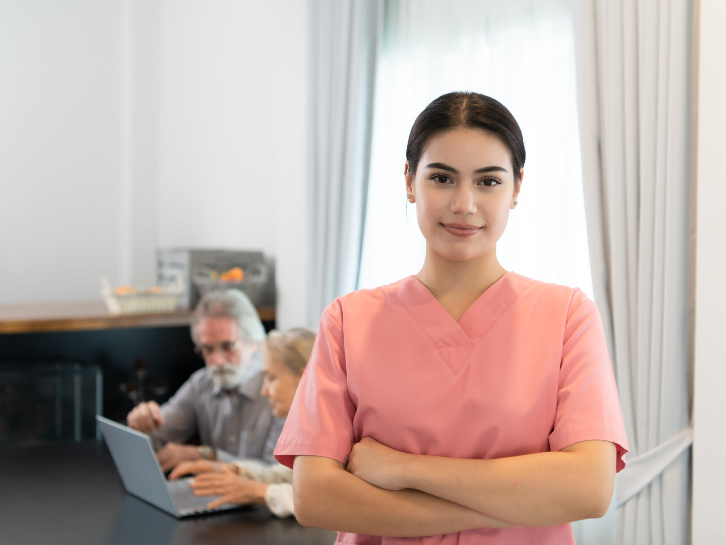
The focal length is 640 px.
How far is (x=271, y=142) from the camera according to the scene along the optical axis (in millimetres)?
3139

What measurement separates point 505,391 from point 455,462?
0.41ft

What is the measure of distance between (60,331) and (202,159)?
1.33m

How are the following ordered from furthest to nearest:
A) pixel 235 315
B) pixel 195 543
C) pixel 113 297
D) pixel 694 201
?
1. pixel 113 297
2. pixel 235 315
3. pixel 694 201
4. pixel 195 543

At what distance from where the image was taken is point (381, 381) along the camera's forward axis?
0.96 metres

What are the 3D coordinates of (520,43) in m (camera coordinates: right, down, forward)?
(0.50, -0.72, 2.01)

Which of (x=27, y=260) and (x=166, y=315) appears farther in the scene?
(x=27, y=260)

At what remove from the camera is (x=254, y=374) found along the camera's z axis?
2.15 metres

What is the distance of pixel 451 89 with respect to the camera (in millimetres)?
2211

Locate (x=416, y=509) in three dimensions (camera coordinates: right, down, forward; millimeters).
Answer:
(74, 330, 891)

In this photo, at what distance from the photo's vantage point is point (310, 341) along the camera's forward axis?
1829 millimetres

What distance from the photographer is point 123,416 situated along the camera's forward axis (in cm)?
277

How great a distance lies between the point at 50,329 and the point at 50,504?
3.51 ft

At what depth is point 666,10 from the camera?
60.5 inches

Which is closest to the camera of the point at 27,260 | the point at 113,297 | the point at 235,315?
the point at 235,315

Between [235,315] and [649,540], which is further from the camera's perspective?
[235,315]

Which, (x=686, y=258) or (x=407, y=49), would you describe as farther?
(x=407, y=49)

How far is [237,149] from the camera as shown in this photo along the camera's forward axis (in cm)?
333

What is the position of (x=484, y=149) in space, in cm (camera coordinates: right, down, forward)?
(18, -18, 92)

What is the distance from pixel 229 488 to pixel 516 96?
141 centimetres

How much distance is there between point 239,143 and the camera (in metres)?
3.32

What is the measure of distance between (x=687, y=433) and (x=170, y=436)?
64.8 inches

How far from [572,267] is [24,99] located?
3053 mm
